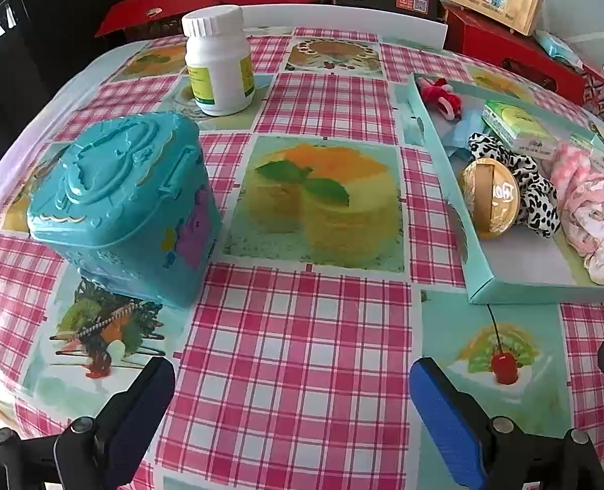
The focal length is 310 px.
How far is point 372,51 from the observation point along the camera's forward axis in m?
0.350

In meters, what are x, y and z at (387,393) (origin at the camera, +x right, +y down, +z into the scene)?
(0.043, 0.073, 0.137)

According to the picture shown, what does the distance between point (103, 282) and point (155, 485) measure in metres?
0.114

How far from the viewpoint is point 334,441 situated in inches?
4.82

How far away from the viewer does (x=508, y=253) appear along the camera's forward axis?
18.1cm

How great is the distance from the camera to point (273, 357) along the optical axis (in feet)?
0.491

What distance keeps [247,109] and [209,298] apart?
0.629 feet

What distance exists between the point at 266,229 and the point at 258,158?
6.7 cm

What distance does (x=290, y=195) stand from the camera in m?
0.209

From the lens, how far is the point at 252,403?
5.29 inches

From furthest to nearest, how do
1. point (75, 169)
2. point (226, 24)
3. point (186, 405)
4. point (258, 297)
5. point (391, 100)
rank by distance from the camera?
point (391, 100) > point (226, 24) > point (258, 297) > point (186, 405) > point (75, 169)

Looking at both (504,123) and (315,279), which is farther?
(504,123)

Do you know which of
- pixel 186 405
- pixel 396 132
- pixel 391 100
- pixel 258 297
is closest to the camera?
pixel 186 405

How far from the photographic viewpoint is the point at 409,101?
276mm

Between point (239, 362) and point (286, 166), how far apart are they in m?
0.141

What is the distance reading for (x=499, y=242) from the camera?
18.5cm

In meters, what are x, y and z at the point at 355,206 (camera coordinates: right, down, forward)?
(0.036, -0.026, 0.203)

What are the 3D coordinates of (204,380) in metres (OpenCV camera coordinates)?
(-0.049, 0.068, 0.141)

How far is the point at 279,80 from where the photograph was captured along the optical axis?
30.5cm

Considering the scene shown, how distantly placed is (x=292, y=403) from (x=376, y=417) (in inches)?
1.64

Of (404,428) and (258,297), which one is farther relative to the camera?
(258,297)

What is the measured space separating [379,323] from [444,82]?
0.794 feet

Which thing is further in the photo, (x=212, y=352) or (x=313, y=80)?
(x=313, y=80)
